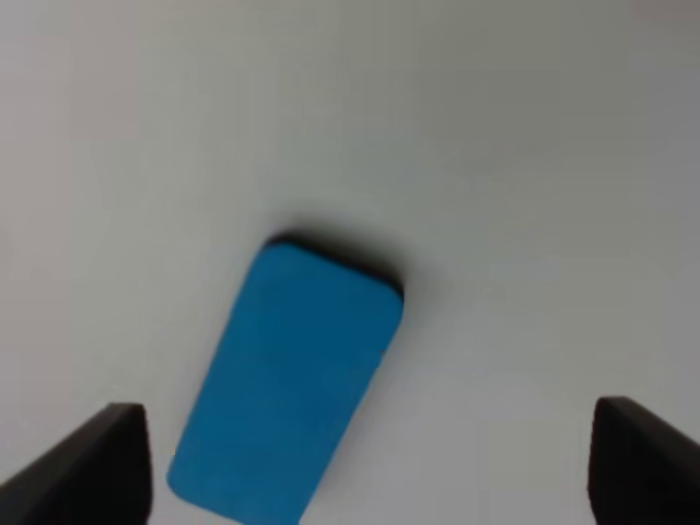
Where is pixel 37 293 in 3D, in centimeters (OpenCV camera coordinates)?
(-12.1, 1.2, 25.8)

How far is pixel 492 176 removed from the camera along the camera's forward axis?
243 mm

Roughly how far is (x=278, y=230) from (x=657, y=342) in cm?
15.4

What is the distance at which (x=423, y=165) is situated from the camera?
0.795 ft

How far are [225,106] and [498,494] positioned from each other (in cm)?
19.4

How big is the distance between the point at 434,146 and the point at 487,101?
24 millimetres

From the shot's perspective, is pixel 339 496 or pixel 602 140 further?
pixel 339 496

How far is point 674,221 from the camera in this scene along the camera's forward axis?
248 mm

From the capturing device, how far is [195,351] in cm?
26.7

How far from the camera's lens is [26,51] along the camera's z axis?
0.231 m

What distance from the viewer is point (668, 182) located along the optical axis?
0.244m

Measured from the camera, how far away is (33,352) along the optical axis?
0.266m

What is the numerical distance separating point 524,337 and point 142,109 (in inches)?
6.56

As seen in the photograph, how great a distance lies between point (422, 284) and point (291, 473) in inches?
3.70

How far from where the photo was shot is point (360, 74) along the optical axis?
232 millimetres

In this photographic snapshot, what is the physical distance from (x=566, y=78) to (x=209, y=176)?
0.131 m

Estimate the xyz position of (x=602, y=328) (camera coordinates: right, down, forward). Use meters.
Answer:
(0.097, 0.025, 0.262)

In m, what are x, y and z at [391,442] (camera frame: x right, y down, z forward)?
(0.016, 0.075, 0.279)

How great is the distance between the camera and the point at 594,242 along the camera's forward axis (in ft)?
0.822

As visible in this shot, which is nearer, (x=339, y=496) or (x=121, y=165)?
(x=121, y=165)
